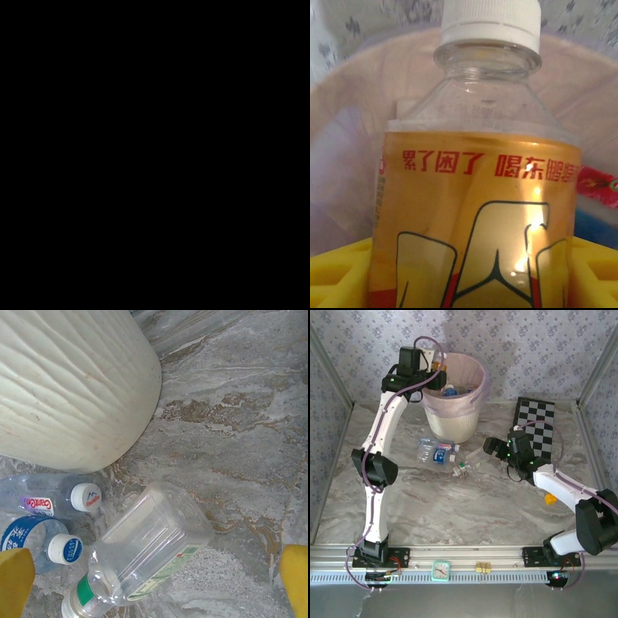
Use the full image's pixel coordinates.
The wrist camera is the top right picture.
What three-part shift, in the hand's frame, reaches the orange-labelled bottle seen at (479, 193) (millimetres)? Positive means left and down and forward.
Answer:
[-3, -39, -21]
How far should you strafe to line up with the ribbed white screw cap seen at (490, 26) (millimetres)? Count left as positive.
Answer:
-7
Approach-axis distance from fingertips to the translucent pink bag seen at (310, 193), please. Measure in millimetres.
Answer:
62
find the forward offset of the ribbed white screw cap seen at (490, 26) from the fingertips along the tool axis
Measure in millimetres.
Answer:
16
I'm the arm. In my wrist camera, how far is the ribbed white screw cap seen at (490, 26) above or below where I'm pointing (millimetres)? Count down as positive.
Answer:
-74
How far do I shift left or right to line up with the translucent pink bag seen at (310, 193) (millimetres)? Positive means left.
Answer:
98
